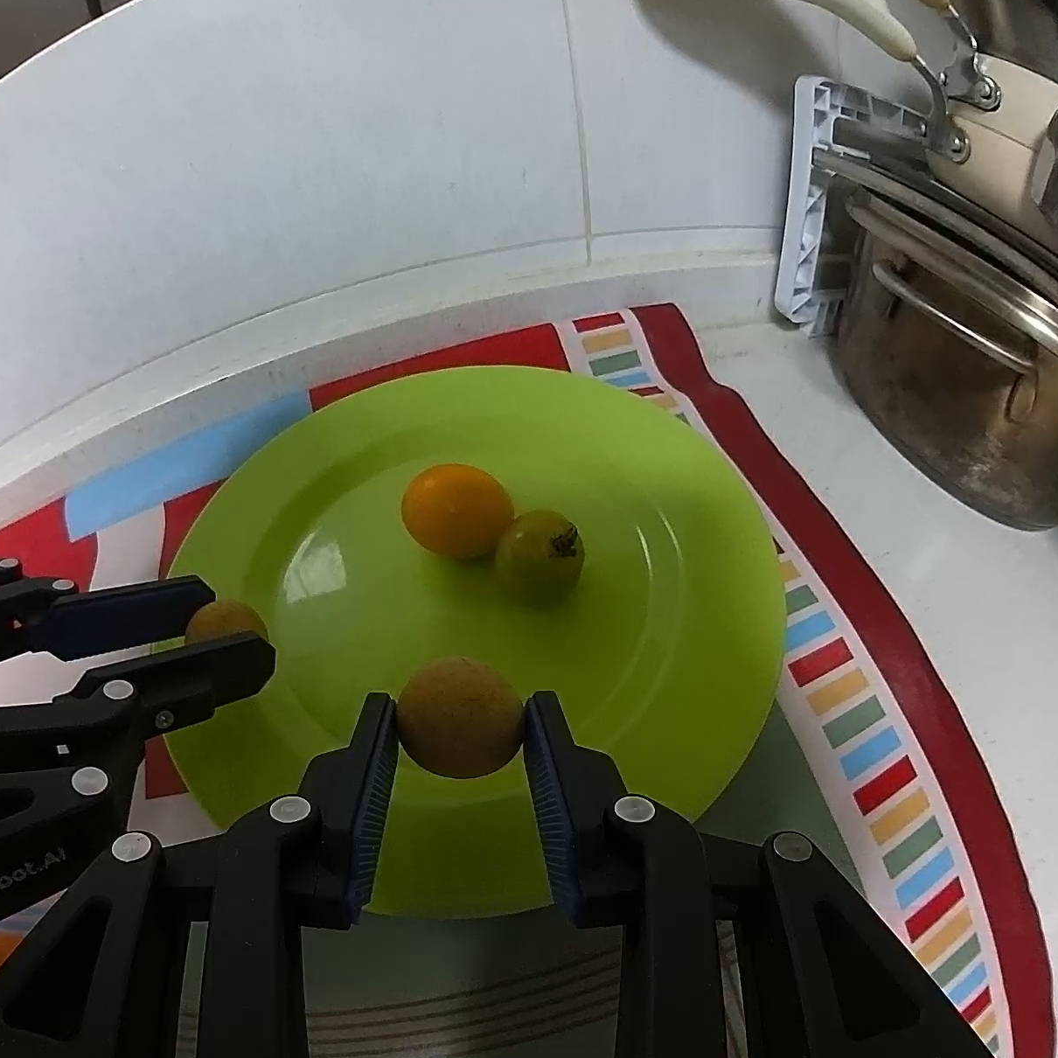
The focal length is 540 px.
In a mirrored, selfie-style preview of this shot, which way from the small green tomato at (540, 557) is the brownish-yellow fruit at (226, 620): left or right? Right.
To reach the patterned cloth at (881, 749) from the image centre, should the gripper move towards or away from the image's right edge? Towards.
